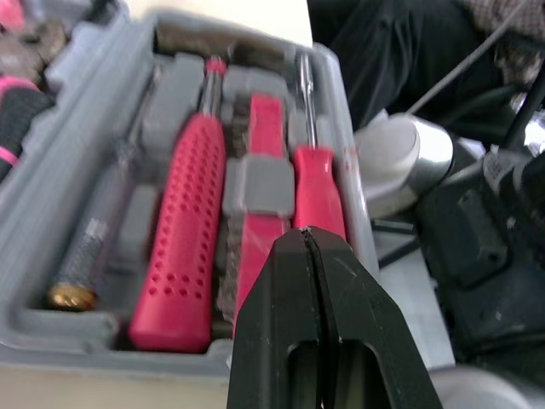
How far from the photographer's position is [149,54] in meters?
0.17

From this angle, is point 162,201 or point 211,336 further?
point 162,201

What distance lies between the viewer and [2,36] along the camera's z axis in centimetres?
15.3

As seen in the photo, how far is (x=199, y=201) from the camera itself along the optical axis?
125 millimetres

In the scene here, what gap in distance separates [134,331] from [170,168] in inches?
2.73

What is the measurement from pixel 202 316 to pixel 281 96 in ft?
0.40

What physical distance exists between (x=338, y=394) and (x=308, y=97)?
0.16 meters

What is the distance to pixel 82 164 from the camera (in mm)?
120

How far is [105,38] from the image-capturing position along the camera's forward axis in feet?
0.55

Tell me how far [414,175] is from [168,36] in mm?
210

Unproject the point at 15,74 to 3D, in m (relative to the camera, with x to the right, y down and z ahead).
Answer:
(-0.109, -0.055, 0.138)

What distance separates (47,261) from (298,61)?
172 mm

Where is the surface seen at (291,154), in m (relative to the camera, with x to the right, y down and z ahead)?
(0.008, -0.024, 0.156)

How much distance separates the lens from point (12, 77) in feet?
0.44

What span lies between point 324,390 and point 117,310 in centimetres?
7.3

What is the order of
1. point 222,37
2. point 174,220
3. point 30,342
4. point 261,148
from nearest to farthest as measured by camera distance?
point 30,342
point 174,220
point 261,148
point 222,37

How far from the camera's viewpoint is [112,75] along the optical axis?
0.494 ft

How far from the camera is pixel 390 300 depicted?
64mm

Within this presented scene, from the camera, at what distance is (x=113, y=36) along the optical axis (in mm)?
169

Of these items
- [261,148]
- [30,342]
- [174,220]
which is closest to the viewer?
[30,342]

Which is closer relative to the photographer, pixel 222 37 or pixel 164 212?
pixel 164 212

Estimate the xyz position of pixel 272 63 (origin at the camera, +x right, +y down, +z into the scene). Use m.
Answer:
(-0.001, -0.085, 0.199)

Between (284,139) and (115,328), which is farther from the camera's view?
(284,139)
